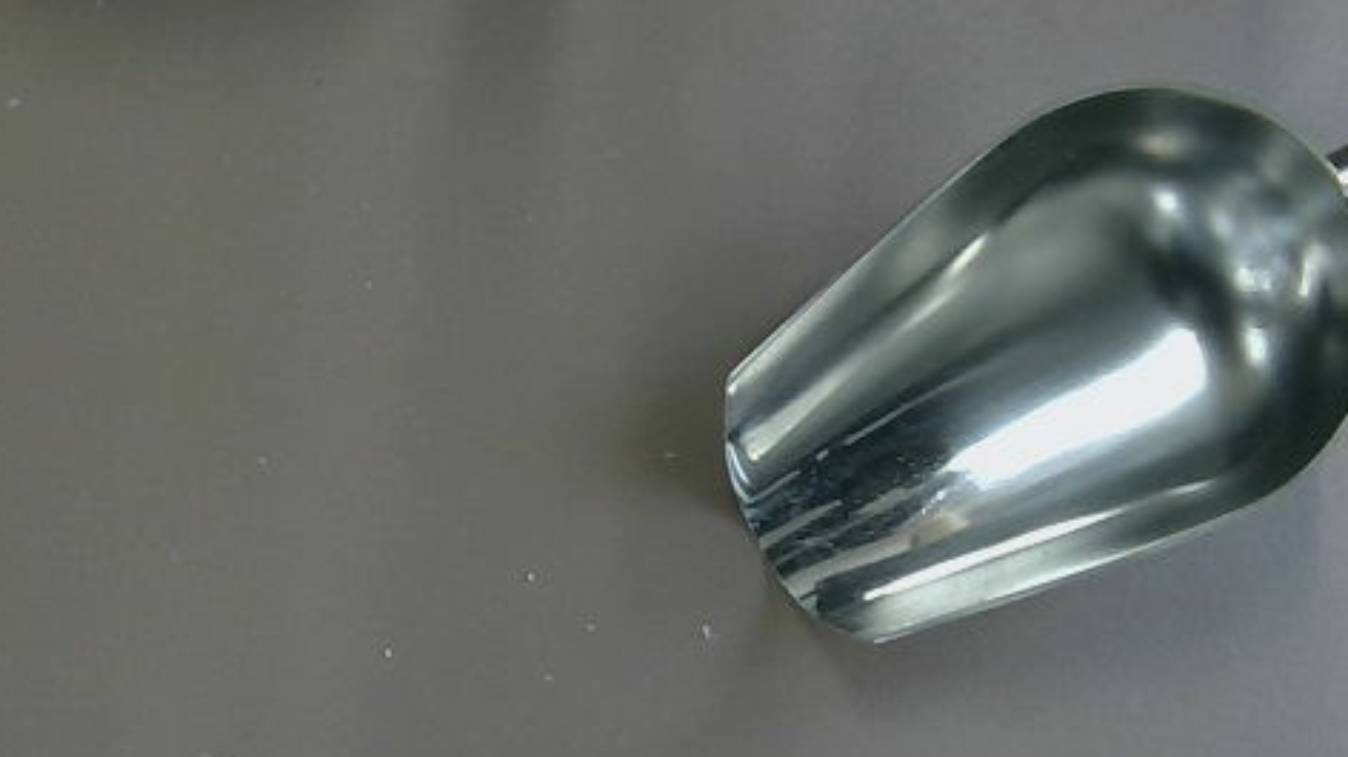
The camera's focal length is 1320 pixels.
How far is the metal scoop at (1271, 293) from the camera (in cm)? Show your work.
Physical size: about 8.0 cm
Opposite edges: (1182, 93), (1333, 433)
Apparent size = sqrt((1333 - 1182)^2 + (433 - 93)^2) = 372 px
Distance = focal length * physical size / apparent size = 1320 * 8.0 / 372 = 28.4 cm
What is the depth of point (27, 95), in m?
0.335
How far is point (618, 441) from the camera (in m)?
0.319
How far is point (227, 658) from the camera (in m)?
0.313
